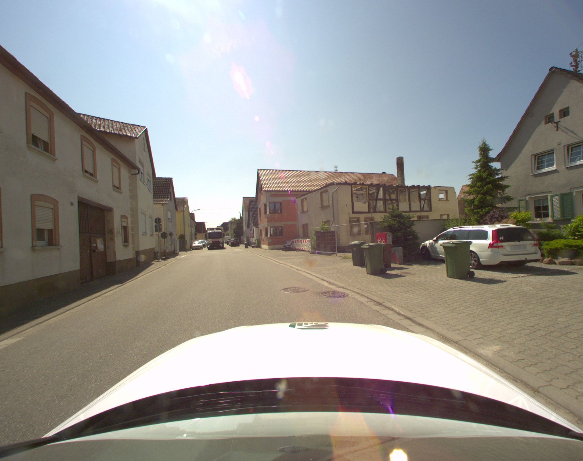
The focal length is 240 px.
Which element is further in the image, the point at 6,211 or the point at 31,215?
the point at 31,215

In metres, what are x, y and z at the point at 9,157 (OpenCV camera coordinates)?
(-6.89, -1.76, 6.34)

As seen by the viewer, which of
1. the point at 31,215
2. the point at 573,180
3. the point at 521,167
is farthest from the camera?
the point at 521,167

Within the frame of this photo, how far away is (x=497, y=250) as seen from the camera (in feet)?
23.9

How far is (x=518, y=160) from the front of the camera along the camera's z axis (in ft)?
41.0

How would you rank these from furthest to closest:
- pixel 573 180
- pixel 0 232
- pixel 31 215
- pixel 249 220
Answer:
pixel 249 220
pixel 573 180
pixel 31 215
pixel 0 232

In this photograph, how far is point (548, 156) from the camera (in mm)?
12568

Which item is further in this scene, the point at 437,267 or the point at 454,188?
the point at 454,188

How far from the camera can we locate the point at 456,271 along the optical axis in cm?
669

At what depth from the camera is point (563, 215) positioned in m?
10.6

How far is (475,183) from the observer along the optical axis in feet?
42.6

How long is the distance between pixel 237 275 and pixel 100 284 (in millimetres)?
4873

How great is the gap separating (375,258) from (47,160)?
10.8 metres

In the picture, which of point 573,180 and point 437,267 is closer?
point 437,267

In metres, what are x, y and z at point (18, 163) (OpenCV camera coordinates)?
(-6.96, -1.70, 6.61)

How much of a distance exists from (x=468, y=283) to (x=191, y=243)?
172 feet

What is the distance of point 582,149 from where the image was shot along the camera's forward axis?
399 inches

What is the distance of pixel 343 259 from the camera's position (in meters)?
13.0

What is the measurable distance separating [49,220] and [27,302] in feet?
7.95

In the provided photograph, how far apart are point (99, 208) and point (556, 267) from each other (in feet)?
59.2

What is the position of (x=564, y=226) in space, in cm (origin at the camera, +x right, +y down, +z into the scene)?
(1088, -16, 896)

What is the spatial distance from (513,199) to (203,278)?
1539cm

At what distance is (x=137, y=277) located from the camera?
1105 centimetres
